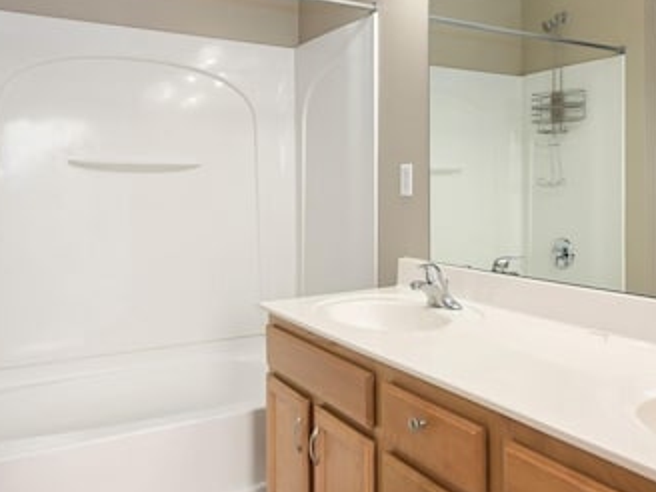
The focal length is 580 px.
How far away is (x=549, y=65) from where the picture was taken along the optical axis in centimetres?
161

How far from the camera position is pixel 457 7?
6.19 ft

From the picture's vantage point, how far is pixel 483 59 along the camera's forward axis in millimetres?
1850

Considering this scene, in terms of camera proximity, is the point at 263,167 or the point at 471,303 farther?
the point at 263,167

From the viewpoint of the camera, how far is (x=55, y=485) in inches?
79.8

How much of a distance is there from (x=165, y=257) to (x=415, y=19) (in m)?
1.58

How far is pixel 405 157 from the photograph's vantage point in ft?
7.11

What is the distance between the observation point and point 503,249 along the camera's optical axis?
1.82 metres

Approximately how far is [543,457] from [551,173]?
96 cm

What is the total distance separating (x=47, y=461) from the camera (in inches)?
79.0

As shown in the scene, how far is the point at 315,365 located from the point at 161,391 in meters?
1.36

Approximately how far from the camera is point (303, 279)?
3027mm

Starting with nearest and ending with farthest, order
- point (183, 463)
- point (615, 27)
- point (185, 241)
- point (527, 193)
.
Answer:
point (615, 27) < point (527, 193) < point (183, 463) < point (185, 241)

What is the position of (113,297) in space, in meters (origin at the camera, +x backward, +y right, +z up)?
(-2.73, -0.93, -0.21)

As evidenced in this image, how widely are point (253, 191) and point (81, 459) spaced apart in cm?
138

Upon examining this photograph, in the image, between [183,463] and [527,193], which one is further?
[183,463]

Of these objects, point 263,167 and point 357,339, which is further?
point 263,167

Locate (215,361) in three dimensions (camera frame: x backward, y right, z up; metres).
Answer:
(-2.87, -0.51, -0.52)

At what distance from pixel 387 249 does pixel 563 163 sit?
860 millimetres

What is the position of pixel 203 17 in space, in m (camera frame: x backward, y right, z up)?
(-2.76, -0.59, 1.10)

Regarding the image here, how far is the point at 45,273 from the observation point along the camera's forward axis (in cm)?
261

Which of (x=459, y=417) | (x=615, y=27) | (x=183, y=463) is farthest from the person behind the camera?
(x=183, y=463)

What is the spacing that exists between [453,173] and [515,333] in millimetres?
699
